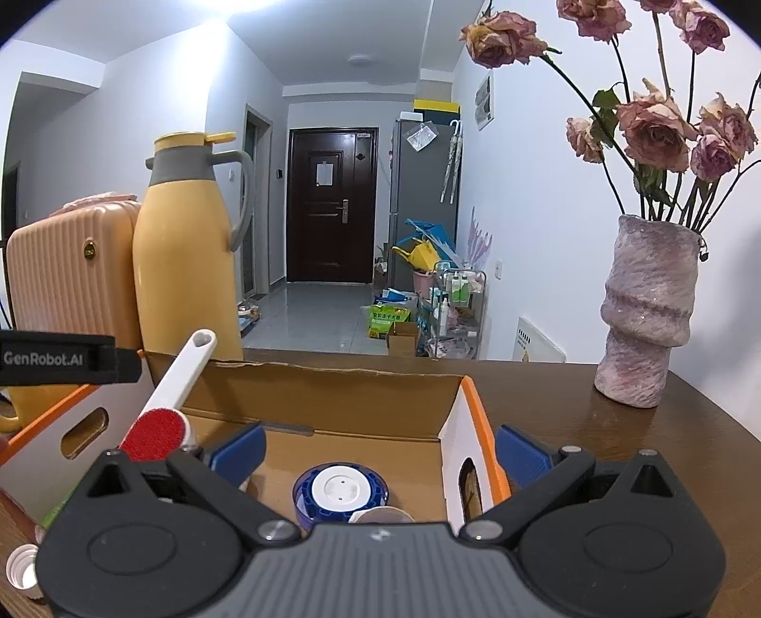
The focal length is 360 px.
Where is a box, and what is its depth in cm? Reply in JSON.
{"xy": [403, 337], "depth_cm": 208.0}
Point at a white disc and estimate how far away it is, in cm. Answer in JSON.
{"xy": [339, 487], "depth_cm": 22.7}
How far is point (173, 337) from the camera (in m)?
0.376
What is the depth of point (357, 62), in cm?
298.0
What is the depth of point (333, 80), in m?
3.459
